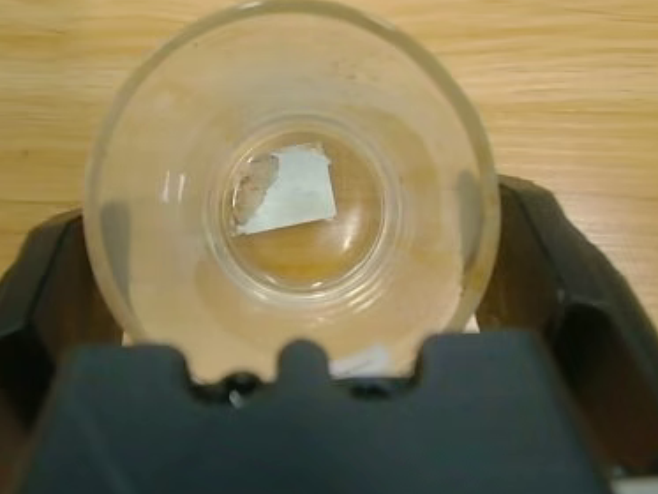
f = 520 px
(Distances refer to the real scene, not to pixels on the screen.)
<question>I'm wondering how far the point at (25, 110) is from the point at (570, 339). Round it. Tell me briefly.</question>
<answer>My estimate is 17 cm.</answer>
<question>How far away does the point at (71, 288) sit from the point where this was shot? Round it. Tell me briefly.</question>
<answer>Approximately 9 cm.</answer>
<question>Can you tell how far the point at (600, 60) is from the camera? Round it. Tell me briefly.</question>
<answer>It's 17 cm away.</answer>
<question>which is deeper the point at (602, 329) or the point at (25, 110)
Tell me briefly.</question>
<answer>Looks like the point at (25, 110).</answer>
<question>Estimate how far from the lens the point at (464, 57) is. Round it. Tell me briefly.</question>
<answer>Maybe 17 cm.</answer>
